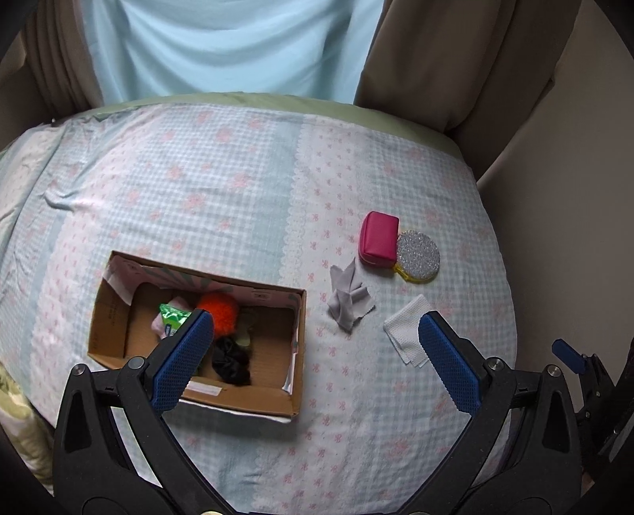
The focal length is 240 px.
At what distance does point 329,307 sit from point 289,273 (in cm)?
9.4

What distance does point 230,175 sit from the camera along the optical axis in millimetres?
503

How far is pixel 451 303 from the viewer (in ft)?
1.441

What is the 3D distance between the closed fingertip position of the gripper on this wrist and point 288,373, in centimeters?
26.7

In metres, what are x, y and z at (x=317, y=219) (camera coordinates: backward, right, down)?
(-0.485, 0.001, -0.046)

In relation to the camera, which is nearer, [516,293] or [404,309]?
[404,309]

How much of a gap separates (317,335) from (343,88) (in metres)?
0.903

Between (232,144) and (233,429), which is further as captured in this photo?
(232,144)

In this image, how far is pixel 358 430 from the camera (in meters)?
0.312

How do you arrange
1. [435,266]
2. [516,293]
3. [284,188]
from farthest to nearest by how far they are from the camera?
[516,293] > [284,188] > [435,266]

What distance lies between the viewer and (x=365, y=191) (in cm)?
53.3

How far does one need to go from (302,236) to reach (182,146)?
401mm

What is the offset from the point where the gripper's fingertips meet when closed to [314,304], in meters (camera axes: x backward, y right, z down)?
(-0.279, -0.005, 0.072)

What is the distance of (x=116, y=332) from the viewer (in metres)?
0.281

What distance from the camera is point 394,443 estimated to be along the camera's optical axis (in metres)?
0.301

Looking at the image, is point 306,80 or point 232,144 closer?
point 232,144

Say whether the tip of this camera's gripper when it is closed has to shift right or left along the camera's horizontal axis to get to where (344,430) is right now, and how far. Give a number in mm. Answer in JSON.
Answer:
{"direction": "right", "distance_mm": 45}

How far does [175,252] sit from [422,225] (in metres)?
0.519

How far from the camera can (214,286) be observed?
1.077 ft

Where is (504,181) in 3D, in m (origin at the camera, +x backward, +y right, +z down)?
(-0.671, 0.673, -0.221)

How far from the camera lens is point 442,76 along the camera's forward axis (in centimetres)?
53.6

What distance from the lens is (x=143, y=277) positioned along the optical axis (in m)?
0.346

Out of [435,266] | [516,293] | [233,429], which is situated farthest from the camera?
[516,293]

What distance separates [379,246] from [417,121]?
56.9 cm

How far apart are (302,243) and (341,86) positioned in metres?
0.738

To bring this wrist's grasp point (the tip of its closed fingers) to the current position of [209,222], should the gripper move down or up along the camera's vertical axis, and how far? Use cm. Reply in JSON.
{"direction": "up", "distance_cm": 7.4}

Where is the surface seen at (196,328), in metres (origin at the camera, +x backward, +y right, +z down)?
(-0.094, -0.053, 0.038)
